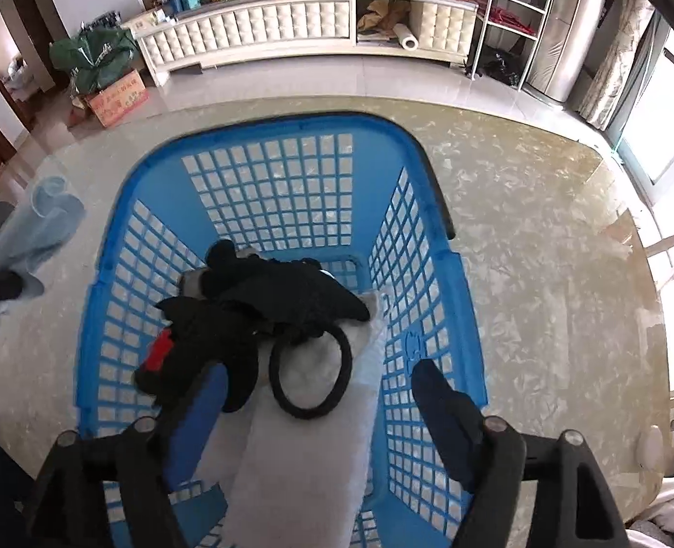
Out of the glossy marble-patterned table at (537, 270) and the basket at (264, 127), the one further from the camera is the glossy marble-patterned table.
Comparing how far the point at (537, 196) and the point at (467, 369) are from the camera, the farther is the point at (537, 196).
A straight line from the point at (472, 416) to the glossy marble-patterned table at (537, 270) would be 0.267 meters long.
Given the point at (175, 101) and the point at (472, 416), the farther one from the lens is the point at (175, 101).
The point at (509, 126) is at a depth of 0.372 meters.
